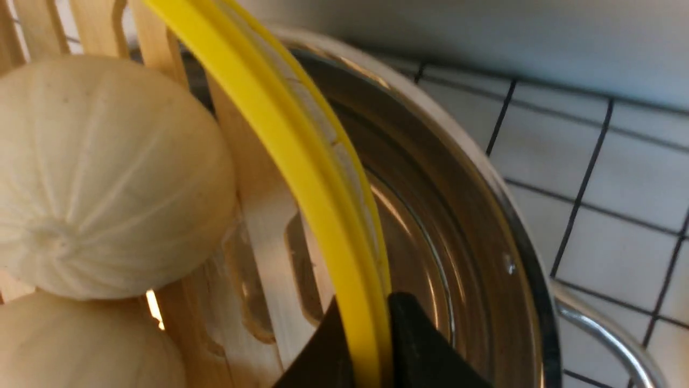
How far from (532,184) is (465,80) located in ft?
0.21

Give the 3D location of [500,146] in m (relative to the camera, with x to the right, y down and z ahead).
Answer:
(0.074, -0.028, 0.249)

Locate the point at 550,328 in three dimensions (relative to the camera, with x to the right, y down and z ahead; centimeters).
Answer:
(6.7, 4.3, 16.6)

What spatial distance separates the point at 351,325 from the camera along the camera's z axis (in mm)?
84

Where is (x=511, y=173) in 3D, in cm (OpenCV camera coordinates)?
(7.9, -1.5, 24.6)

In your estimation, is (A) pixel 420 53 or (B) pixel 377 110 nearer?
(B) pixel 377 110

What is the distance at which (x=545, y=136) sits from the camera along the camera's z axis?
0.802 feet

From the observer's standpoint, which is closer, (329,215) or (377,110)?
(329,215)

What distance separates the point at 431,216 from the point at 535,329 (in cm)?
6.0

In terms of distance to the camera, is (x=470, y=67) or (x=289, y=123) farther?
(x=470, y=67)

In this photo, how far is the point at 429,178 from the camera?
197 millimetres

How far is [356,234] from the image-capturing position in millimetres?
84

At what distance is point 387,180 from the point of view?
214 mm

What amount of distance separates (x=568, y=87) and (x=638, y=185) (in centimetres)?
5.7

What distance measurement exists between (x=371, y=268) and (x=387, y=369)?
0.02 meters

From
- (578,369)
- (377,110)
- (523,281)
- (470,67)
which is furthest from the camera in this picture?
(470,67)

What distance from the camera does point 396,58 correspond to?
0.27 meters

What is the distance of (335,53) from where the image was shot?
0.634ft

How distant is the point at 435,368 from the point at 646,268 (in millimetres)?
189

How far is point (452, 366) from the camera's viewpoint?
83mm

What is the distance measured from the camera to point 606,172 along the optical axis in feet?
0.77

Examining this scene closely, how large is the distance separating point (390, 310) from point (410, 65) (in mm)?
189

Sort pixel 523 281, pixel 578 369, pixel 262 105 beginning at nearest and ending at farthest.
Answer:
1. pixel 262 105
2. pixel 523 281
3. pixel 578 369
